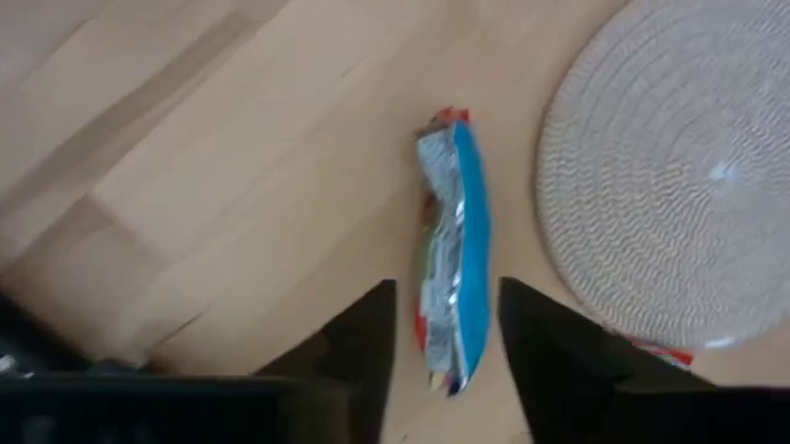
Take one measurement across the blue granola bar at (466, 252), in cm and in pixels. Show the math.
Physical size ≈ 3.0 cm
Edge pixels: (427, 252), (489, 252)
Apparent size = 489 − 427 = 62 px
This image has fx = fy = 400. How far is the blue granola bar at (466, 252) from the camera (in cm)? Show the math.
Distance from the camera = focal length × physical size / apparent size = 400 × 3.0 / 62 = 19.4 cm
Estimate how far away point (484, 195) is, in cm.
19.4
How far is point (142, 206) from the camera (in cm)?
18.7
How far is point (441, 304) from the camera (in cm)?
19.0
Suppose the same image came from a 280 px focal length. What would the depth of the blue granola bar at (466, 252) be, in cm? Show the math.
Distance from the camera = focal length × physical size / apparent size = 280 × 3.0 / 62 = 13.5 cm
